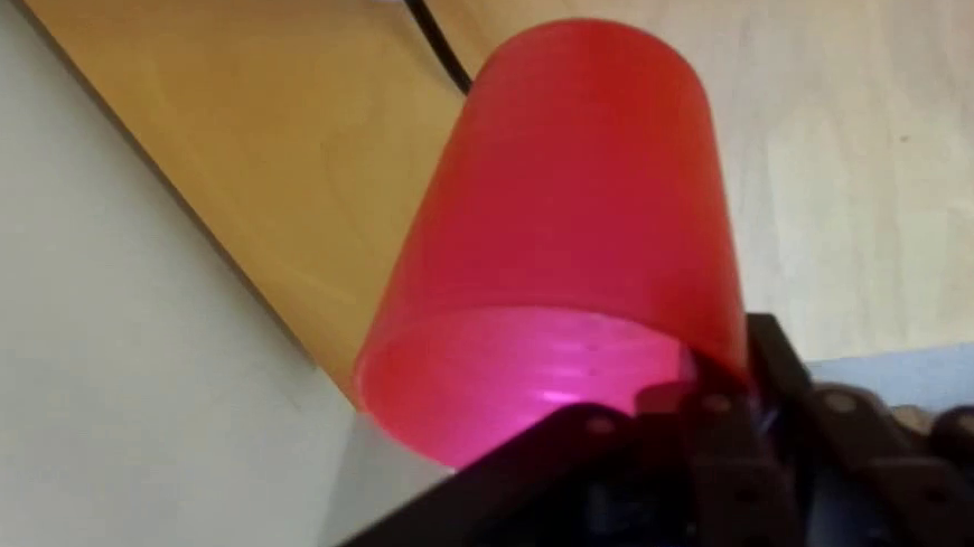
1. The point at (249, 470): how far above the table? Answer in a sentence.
It's 51 mm up.
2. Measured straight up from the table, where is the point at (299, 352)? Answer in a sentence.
It's 0 mm up.
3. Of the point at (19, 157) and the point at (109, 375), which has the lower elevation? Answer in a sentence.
It's the point at (19, 157).
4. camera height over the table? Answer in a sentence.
The camera is at 231 mm.
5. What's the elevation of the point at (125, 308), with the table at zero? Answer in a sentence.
It's 41 mm up.
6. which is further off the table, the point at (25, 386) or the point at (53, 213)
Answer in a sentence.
It's the point at (25, 386).
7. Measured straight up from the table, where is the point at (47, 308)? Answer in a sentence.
It's 60 mm up.
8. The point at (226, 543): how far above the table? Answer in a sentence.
It's 79 mm up.
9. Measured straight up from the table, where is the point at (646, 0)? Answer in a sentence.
It's 0 mm up.
